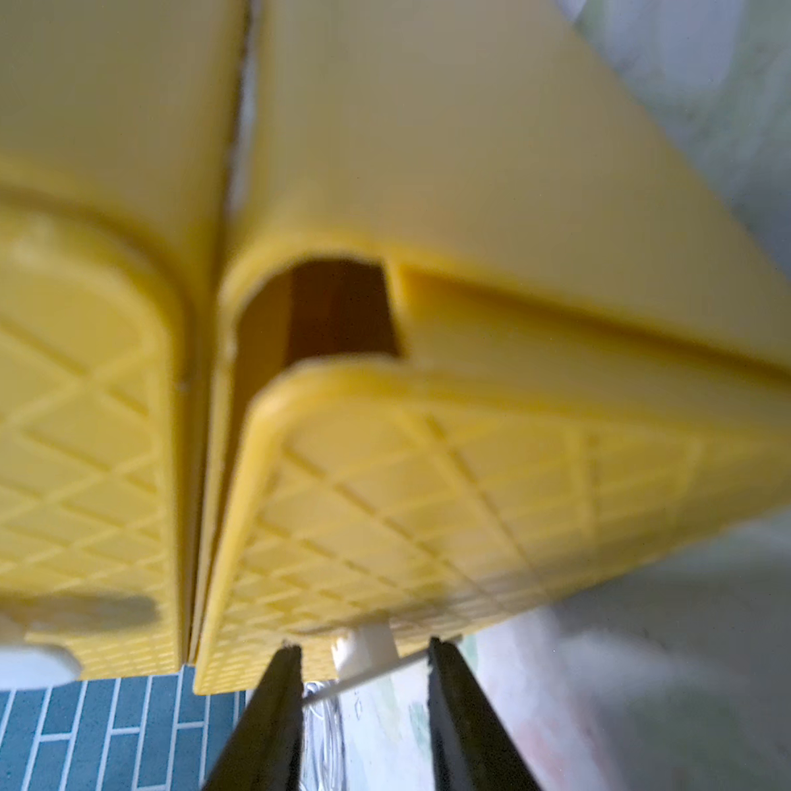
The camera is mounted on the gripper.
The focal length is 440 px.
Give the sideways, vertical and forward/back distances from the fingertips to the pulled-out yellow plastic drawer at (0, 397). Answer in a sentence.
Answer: Your fingertips get to the pulled-out yellow plastic drawer at (0, 397) if you move the hand 34 mm to the left, 70 mm up and 25 mm back.
